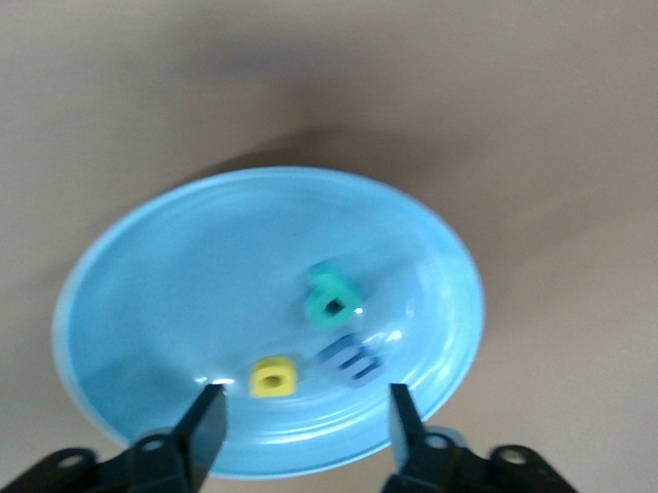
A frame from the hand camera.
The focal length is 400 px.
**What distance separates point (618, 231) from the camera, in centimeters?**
Approximately 21.6cm

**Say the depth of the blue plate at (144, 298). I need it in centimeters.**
Approximately 18.4cm

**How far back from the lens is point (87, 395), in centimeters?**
Approximately 18.8cm

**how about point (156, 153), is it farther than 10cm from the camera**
Yep

